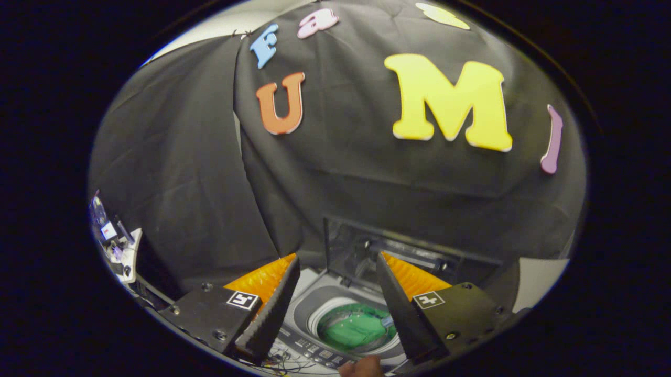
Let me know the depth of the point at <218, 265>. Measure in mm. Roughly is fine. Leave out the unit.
807
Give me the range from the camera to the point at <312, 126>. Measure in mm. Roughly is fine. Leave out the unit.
592
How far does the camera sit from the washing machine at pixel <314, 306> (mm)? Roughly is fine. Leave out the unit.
363
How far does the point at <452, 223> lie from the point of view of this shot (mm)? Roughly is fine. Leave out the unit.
495
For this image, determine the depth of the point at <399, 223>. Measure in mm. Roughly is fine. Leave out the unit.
614
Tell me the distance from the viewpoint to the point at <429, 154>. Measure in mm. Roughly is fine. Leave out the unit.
436
